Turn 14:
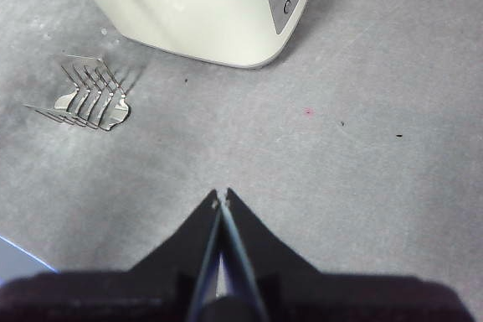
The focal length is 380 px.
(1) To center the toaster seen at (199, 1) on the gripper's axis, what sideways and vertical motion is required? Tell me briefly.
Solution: 0.021 metres to the left and 0.053 metres up.
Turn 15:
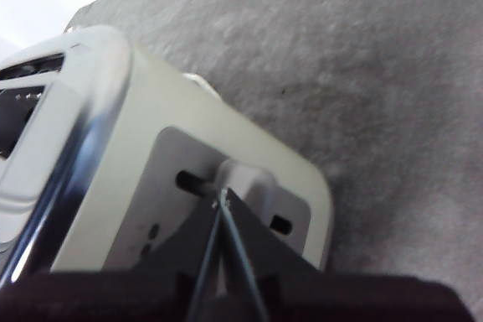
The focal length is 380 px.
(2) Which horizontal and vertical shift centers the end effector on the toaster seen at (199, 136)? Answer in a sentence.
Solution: Move 0.010 metres to the left and 0.010 metres up.
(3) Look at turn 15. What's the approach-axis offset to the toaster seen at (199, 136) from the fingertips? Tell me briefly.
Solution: Around 0.044 metres forward.
